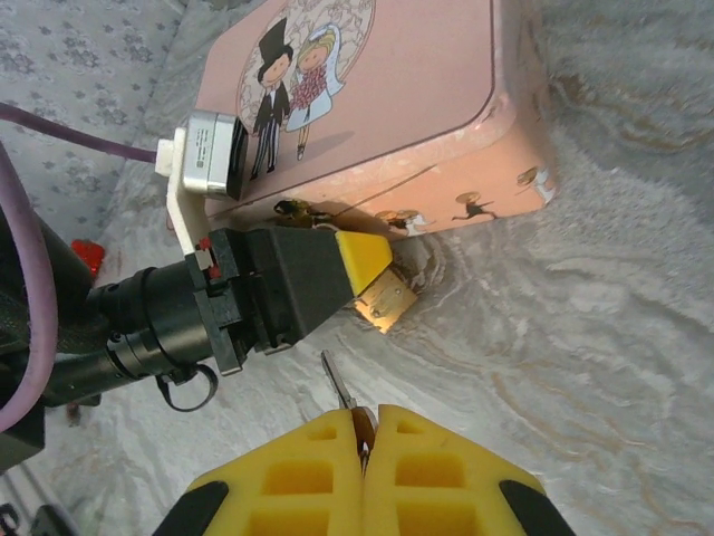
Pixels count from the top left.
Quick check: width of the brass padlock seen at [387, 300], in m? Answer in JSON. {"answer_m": 0.03}
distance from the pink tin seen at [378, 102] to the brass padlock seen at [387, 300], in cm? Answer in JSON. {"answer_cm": 10}
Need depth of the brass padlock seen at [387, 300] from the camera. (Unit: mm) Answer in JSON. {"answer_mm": 234}
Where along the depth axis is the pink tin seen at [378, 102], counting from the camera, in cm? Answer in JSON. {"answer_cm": 20}
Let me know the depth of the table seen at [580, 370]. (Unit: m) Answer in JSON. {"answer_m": 0.20}
